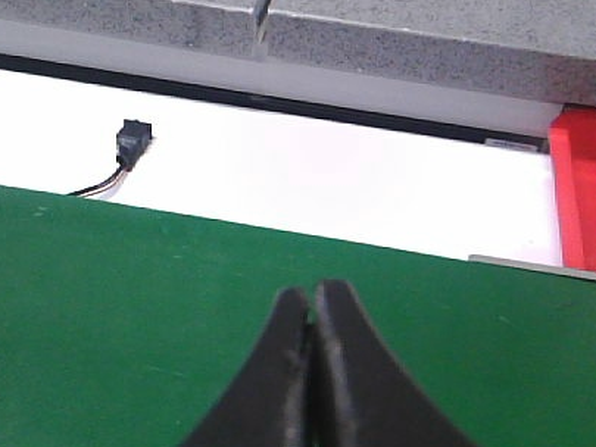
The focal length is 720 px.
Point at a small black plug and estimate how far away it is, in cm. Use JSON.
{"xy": [133, 138], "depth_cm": 51.3}
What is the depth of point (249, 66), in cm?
54.2
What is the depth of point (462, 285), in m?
0.36
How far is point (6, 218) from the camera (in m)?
0.38
